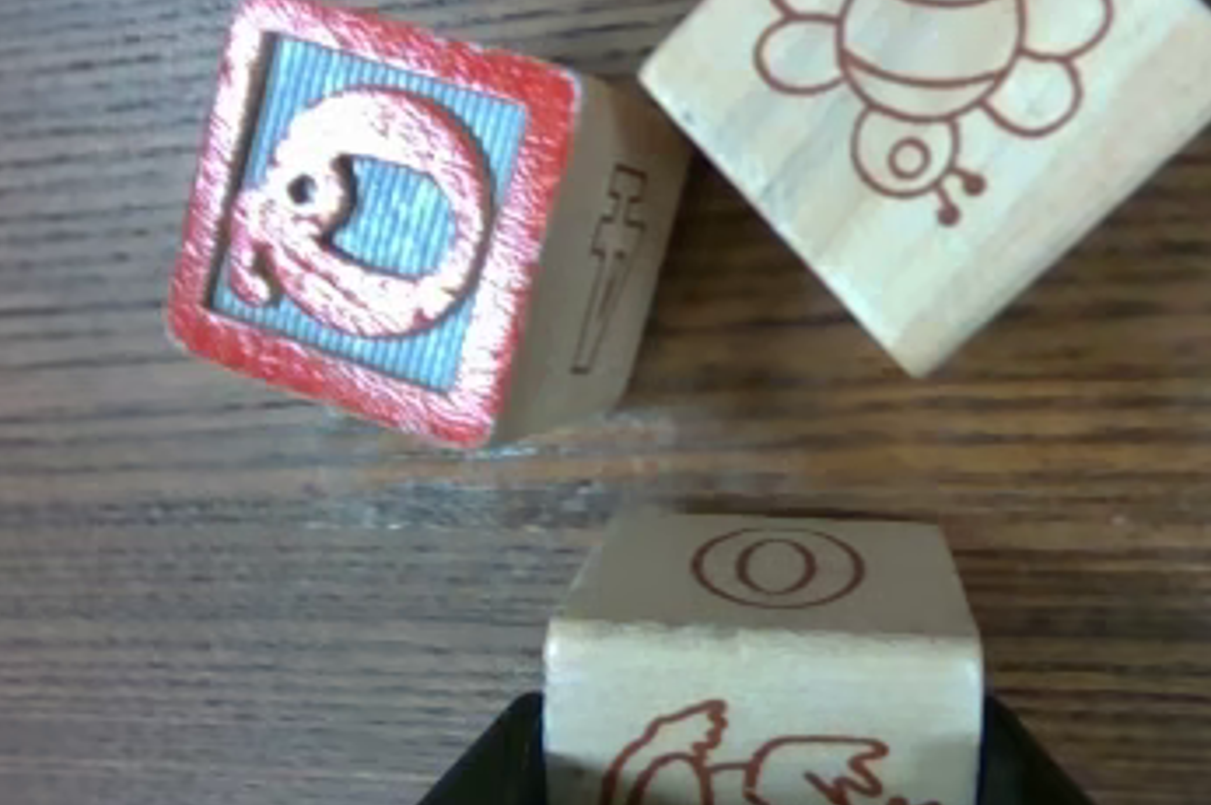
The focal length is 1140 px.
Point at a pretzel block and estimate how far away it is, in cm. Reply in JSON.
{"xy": [439, 183], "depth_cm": 8.4}
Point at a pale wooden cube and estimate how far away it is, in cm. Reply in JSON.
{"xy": [953, 61], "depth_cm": 7.6}
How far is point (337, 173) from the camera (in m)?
0.086
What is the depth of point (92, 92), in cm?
12.6
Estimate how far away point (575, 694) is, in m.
0.080
